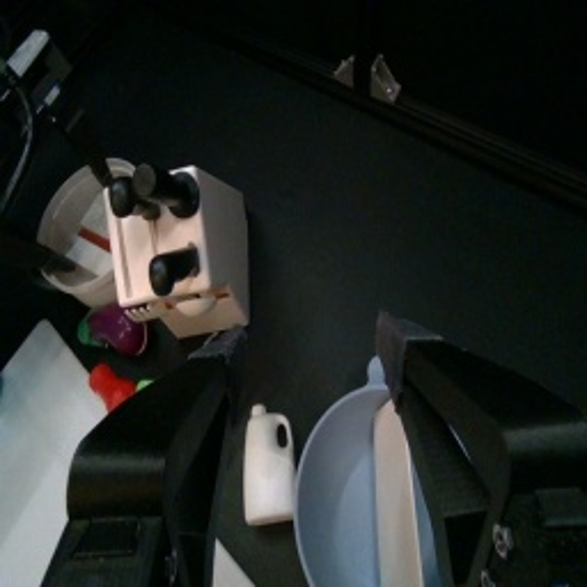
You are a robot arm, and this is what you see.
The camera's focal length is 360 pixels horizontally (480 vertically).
From where the picture was taken, the small white bottle @ [271, 459] is about 29.3 centimeters away.
From where the picture was taken, the pale blue bowl @ [347, 494] is about 29.0 centimeters away.
From where the picture was taken, the spot at pixel [468, 546] is about 9.7 centimeters away.
From where the picture was taken, the spot at pixel [409, 157] is about 40.1 centimeters away.
From where the picture was taken, the spot at pixel [429, 294] is about 34.1 centimeters away.
From where the picture was taken, the spot at pixel [507, 471] is about 7.0 centimeters away.
